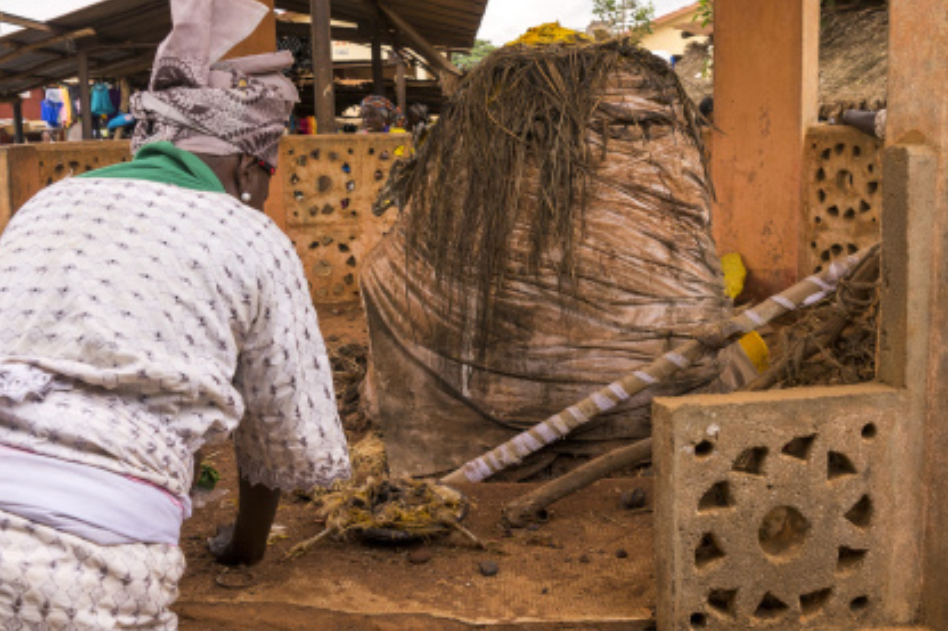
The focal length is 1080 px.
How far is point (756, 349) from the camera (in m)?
5.574
